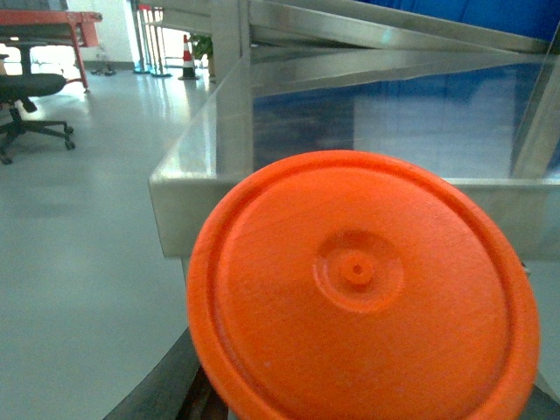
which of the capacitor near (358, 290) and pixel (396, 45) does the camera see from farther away pixel (396, 45)
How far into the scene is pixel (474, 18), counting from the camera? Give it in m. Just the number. 0.700
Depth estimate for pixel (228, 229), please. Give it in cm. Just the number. 6.4
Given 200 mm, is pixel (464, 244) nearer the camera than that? yes
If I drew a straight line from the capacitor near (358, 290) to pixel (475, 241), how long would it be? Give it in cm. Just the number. 2.3
